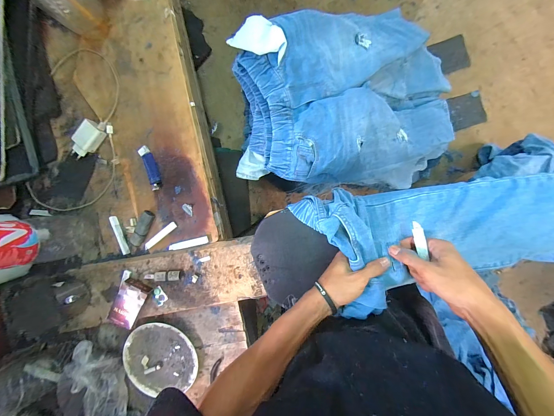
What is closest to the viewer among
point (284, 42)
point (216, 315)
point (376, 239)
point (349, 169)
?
point (376, 239)

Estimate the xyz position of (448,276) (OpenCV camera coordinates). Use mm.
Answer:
(230, 91, 316)

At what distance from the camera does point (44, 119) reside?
551 mm

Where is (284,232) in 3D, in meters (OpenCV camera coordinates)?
(0.015, 0.048, 0.457)

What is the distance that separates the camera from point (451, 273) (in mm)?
316

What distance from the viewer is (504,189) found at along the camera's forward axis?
0.395 metres

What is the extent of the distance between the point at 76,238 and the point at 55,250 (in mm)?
43

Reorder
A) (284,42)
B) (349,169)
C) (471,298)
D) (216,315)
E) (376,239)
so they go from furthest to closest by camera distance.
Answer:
(349,169), (216,315), (284,42), (376,239), (471,298)

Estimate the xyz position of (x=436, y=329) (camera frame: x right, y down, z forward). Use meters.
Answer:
(0.273, 0.207, 0.403)

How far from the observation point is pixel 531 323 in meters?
1.163

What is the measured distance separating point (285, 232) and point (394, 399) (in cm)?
28.1

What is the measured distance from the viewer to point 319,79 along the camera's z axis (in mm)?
547

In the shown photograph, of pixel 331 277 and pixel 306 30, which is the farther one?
pixel 306 30

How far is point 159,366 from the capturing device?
52.7 cm

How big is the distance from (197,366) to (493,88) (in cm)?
167.6

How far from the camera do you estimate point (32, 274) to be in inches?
22.45

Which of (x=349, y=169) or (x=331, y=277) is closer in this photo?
(x=331, y=277)

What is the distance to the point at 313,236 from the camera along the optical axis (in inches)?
17.55

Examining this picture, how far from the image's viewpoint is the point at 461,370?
275mm

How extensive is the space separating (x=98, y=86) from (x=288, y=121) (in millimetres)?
435

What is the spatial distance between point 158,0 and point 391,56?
1.984ft

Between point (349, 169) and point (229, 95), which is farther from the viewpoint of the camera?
point (229, 95)

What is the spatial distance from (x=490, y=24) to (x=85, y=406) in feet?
6.682
